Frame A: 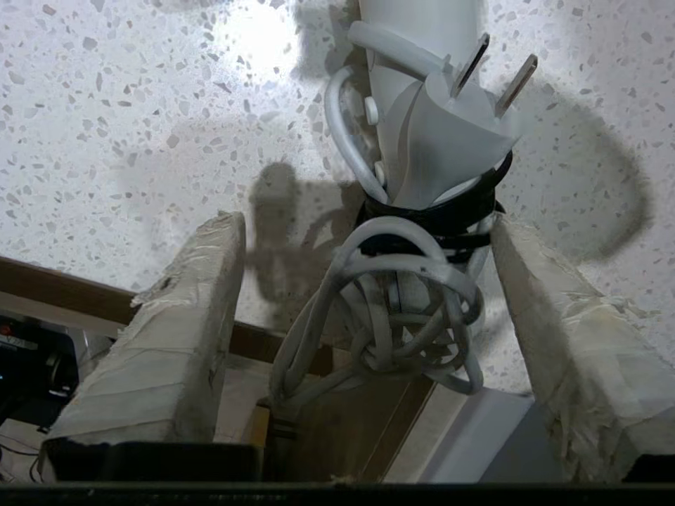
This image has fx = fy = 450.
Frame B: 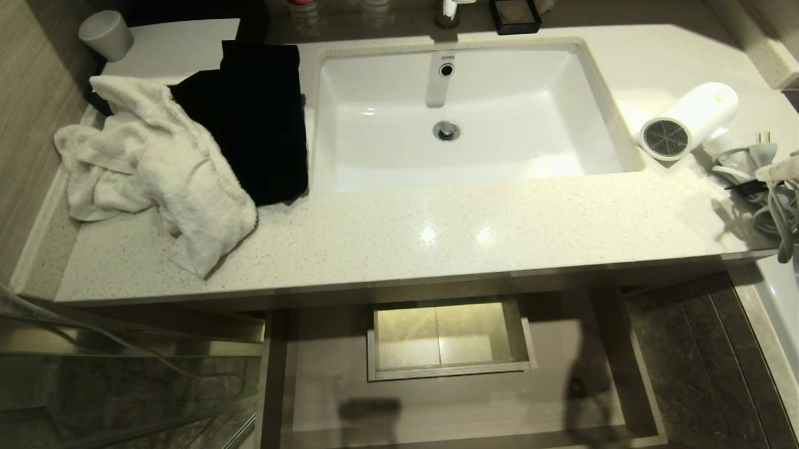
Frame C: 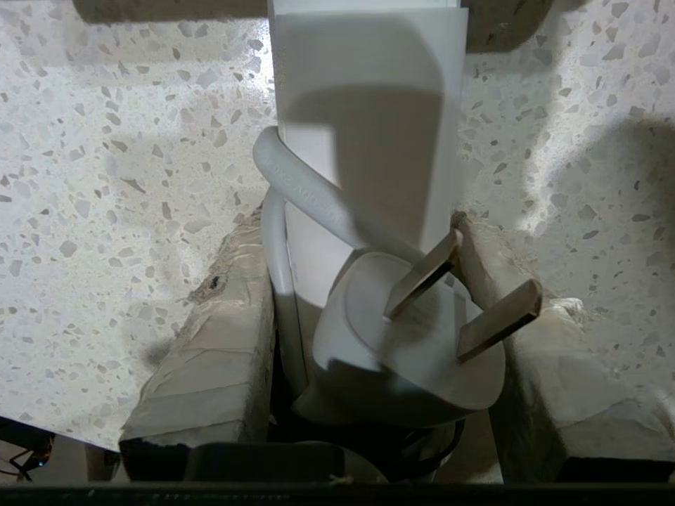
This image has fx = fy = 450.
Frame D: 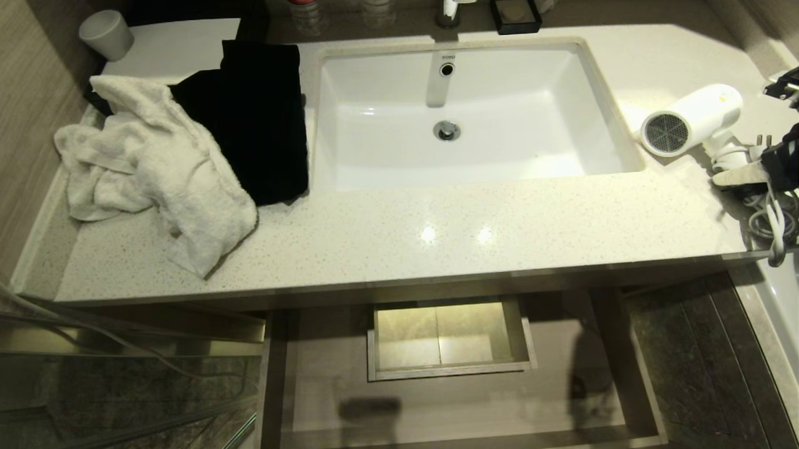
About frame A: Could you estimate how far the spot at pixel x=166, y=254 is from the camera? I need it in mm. 189 millimeters
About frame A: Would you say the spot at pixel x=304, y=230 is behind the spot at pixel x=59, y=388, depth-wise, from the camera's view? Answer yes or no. No
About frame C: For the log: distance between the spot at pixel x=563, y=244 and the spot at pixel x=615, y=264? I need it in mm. 17 millimeters
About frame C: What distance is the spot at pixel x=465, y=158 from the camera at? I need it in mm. 117 millimeters
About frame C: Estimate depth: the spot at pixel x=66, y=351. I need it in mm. 138 millimeters
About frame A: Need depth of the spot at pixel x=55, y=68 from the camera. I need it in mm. 160 millimeters
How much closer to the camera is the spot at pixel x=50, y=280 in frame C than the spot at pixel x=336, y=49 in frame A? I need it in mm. 30 millimeters
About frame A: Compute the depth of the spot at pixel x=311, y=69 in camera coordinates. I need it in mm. 163 millimeters
